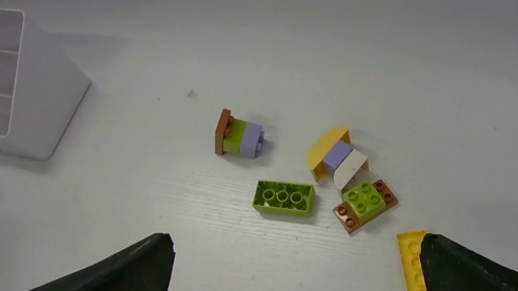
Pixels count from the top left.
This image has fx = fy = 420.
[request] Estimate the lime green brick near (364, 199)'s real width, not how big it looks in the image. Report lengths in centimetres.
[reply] 3.0 cm
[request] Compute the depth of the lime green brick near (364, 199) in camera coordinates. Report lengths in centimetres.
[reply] 42.2 cm
